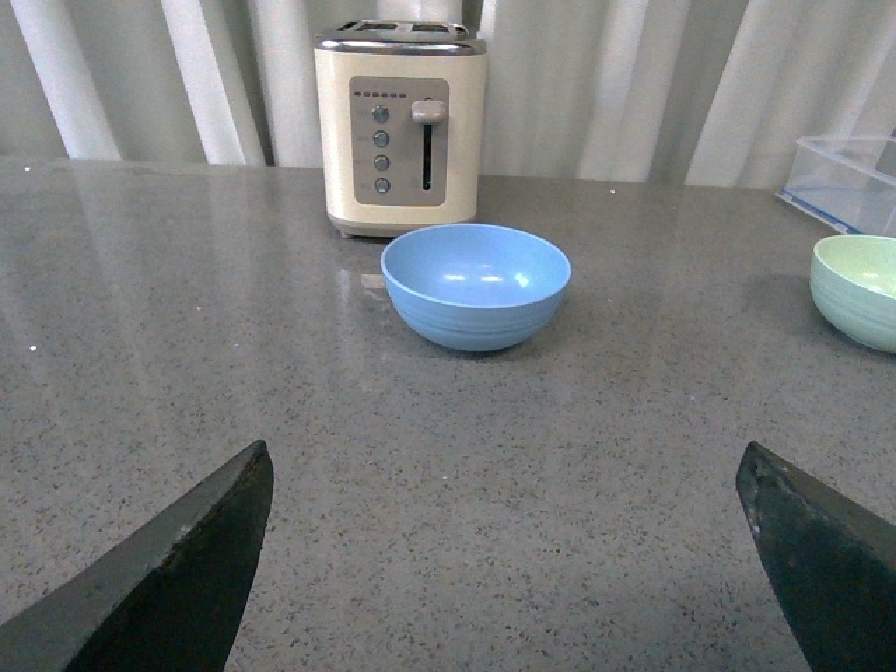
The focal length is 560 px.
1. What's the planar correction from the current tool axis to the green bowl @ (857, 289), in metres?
right: 0.295, down: 0.100
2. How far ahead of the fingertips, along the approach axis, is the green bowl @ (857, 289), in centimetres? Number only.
29.7
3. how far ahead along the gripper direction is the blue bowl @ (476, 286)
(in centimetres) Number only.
36.4
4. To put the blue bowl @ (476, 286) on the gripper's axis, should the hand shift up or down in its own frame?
down
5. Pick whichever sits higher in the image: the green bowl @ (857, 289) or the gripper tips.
the green bowl @ (857, 289)
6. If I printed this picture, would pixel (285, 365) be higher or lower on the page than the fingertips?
higher
